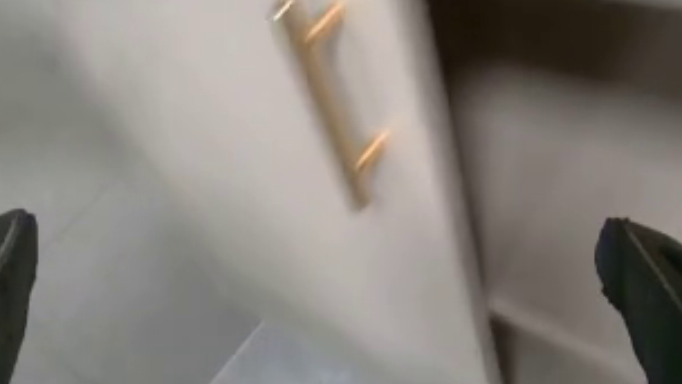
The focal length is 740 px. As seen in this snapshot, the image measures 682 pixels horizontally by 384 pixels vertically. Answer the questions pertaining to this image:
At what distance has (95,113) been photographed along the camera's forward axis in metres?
0.752

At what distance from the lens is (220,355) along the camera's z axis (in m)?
1.032

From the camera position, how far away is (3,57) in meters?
0.694

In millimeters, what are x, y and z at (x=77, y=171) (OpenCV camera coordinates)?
(-279, -21, 755)

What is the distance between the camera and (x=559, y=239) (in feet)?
1.875

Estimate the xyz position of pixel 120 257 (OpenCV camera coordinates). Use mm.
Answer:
(-256, 75, 824)

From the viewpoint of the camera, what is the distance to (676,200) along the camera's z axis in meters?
0.527

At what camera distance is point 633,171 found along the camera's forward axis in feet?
1.768

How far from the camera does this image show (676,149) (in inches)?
20.69

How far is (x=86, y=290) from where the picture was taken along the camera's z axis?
0.803 metres

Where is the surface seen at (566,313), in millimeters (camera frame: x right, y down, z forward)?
(170, 94, 573)

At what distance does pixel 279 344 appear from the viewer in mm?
1101
